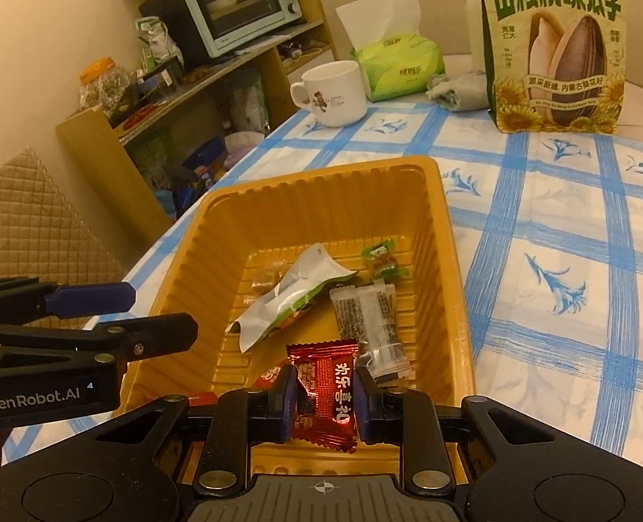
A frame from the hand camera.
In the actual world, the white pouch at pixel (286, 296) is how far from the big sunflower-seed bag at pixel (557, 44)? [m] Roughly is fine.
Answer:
0.40 metres
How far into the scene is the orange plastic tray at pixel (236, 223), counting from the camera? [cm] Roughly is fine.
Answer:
34 centimetres
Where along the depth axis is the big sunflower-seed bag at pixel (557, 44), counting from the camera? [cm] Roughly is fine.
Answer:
29 centimetres
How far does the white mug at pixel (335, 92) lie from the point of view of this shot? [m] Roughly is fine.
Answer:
0.46 metres
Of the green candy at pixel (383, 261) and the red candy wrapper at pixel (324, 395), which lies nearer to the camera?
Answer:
the red candy wrapper
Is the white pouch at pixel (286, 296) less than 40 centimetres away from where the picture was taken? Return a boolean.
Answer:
true
